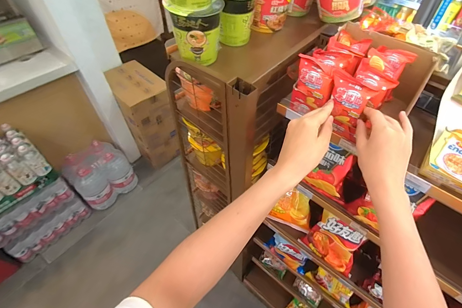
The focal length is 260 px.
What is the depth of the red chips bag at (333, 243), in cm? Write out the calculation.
Endpoints: (302, 238), (351, 270)
Actual size ≈ 16.3 cm
Size in pixels = √((351 - 302)² + (270 - 238)²) = 59 px
Depth = focal length × actual size / size in pixels = 260 × 16.3 / 59 = 71.8 cm
